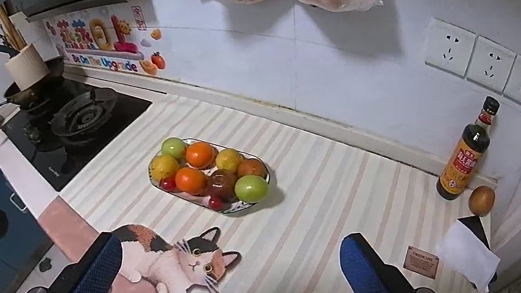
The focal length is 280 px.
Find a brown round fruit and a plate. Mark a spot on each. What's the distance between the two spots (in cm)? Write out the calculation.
Brown round fruit: pixel (255, 167), depth ≈ 54.1 cm
Plate: pixel (237, 205), depth ≈ 54.1 cm
Offset across the image ≈ 8.3 cm
Depth offset = 54.1 - 54.1 = 0.0 cm
Distance = sqrt(offset across the image^2 + depth offset^2) = sqrt(8.3^2 + 0.0^2) = 8.3 cm
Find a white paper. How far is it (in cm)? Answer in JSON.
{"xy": [461, 250], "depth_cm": 38.1}
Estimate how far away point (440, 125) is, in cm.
45.9
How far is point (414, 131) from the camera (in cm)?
51.0
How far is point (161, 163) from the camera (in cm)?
57.6
